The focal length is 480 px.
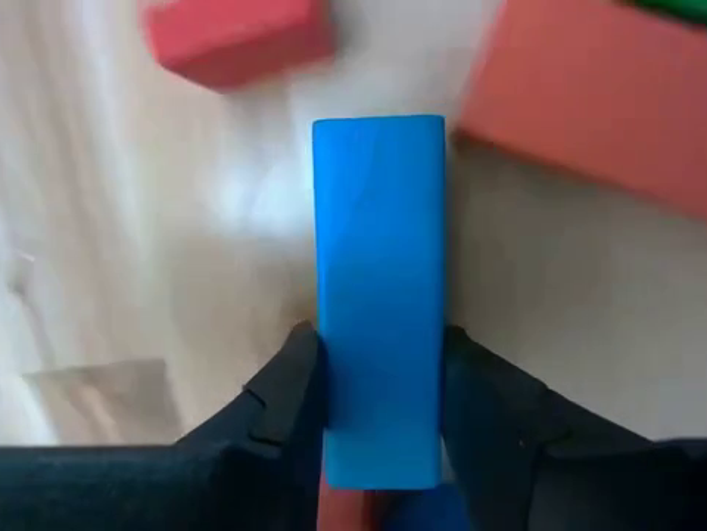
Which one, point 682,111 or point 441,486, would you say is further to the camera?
point 441,486

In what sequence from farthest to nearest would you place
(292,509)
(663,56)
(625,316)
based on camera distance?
1. (625,316)
2. (663,56)
3. (292,509)

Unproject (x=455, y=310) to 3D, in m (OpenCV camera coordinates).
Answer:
(0.024, 0.010, 0.112)

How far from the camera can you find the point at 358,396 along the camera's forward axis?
9.3 centimetres

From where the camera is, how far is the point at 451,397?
0.088 meters

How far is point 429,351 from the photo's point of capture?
0.092 m

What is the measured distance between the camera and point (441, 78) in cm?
10.3

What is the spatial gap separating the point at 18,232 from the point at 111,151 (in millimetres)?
33

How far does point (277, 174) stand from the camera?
10.9cm

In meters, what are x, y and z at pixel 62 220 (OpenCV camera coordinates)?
(-0.072, -0.011, 0.114)

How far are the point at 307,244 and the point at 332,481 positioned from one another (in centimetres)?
5.2

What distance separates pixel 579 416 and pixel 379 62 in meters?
0.078

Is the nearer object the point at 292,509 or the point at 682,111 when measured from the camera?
the point at 292,509

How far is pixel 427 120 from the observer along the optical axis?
87 mm

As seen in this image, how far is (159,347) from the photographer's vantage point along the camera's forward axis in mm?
119

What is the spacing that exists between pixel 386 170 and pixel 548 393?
46mm

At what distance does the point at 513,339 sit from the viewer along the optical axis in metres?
0.113
